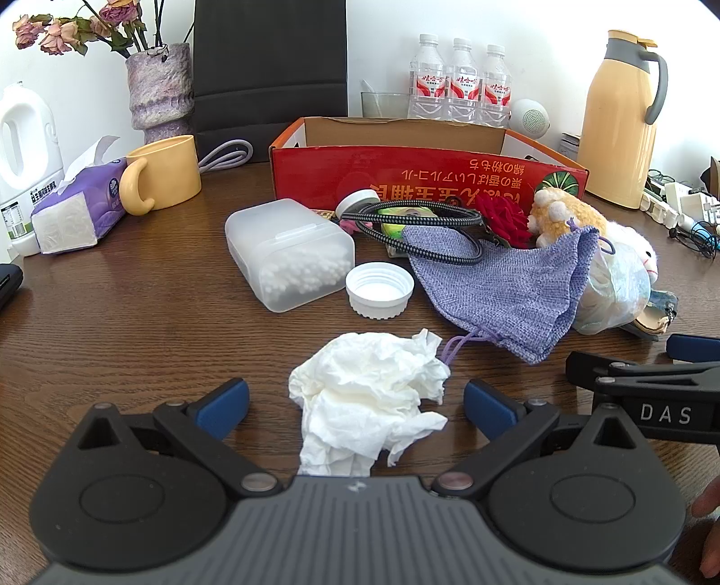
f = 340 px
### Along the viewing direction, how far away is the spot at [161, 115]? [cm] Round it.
44cm.

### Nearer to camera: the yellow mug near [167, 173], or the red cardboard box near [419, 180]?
The red cardboard box.

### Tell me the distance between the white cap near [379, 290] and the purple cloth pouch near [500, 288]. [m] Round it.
0.07m.

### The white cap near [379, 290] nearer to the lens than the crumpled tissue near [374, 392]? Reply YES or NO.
NO.

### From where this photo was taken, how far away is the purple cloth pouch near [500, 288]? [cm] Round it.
19cm.

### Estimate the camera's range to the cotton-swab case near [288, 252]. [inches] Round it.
8in.

